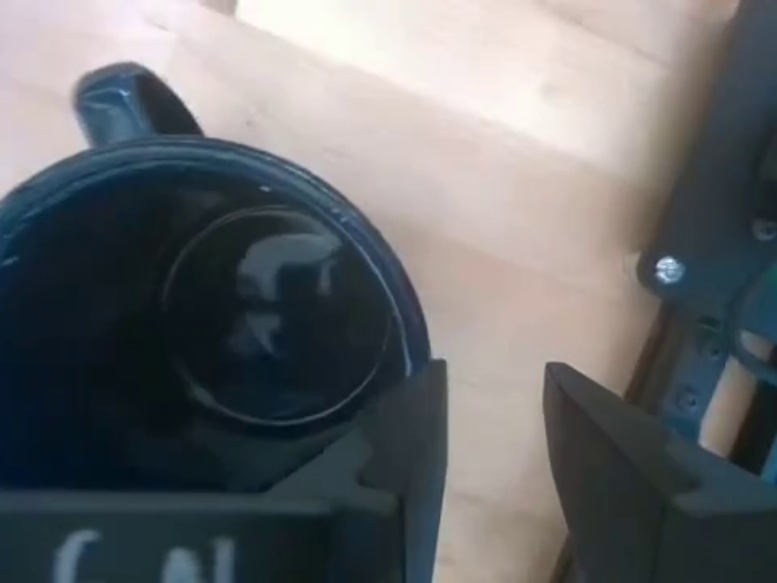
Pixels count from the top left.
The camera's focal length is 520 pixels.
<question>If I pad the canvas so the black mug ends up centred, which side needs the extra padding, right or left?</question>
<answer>Left</answer>
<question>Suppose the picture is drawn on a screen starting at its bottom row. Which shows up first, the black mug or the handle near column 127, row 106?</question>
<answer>The black mug</answer>
